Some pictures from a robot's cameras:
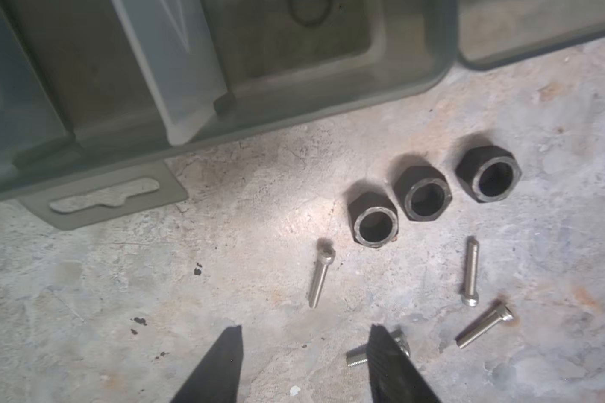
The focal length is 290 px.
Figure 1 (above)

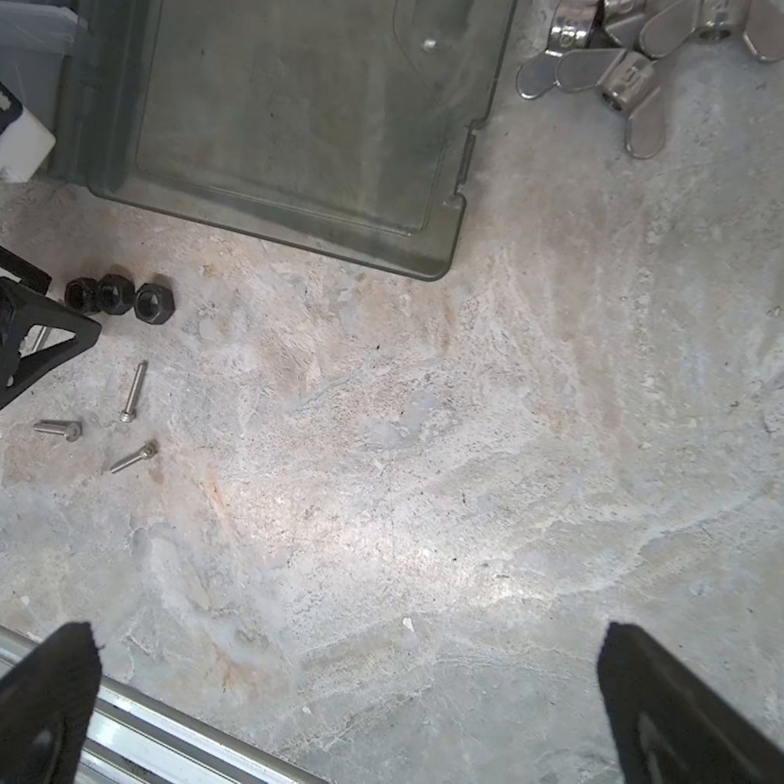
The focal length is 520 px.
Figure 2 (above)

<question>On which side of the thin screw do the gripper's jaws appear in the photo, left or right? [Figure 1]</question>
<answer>Left.</answer>
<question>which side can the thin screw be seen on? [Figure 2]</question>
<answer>Left.</answer>
